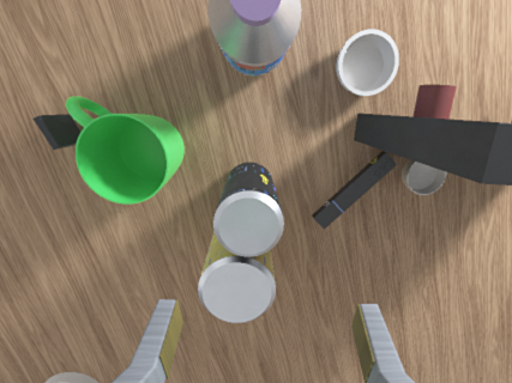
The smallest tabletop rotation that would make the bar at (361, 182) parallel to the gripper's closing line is 45°.
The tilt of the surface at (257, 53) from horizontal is 57°.
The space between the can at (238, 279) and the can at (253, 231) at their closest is 0.006 m.
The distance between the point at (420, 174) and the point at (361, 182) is 0.070 m.
